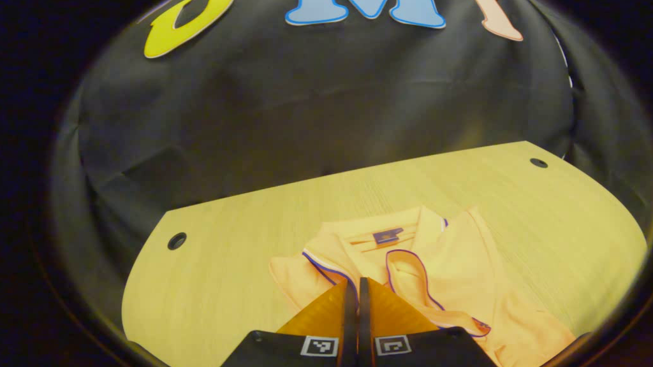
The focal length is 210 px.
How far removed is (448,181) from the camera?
0.319 m

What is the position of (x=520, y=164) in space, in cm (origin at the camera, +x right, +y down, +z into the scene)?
(43.1, -5.6, 30.4)

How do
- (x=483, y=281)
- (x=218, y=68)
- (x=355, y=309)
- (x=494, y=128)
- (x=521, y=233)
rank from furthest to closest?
(x=494, y=128) → (x=218, y=68) → (x=521, y=233) → (x=483, y=281) → (x=355, y=309)

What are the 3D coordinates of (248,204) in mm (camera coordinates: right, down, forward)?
(-159, 47, 390)

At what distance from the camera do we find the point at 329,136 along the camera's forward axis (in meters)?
0.409

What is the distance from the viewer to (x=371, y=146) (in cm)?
42.5

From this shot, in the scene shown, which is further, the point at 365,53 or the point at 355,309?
the point at 365,53

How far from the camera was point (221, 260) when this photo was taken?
25.9 centimetres

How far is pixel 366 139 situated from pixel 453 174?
197mm

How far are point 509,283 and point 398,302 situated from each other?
0.153 metres

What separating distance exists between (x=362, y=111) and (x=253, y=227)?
0.318 metres

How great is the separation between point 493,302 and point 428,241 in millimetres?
116

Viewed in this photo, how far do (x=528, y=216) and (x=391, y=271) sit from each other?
239 mm

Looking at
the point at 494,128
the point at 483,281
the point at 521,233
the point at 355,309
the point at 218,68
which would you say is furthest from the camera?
the point at 494,128

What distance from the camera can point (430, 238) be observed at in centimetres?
21.0

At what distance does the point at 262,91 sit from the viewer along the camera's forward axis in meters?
0.349

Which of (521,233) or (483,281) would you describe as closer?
(483,281)

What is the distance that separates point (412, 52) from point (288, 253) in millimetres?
463

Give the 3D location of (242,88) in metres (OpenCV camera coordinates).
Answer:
(-0.172, -0.213, 0.341)

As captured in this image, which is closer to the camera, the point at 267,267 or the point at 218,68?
the point at 267,267

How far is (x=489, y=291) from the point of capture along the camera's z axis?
0.123m

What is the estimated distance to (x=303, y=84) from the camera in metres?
0.347

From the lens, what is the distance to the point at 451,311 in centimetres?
11.3
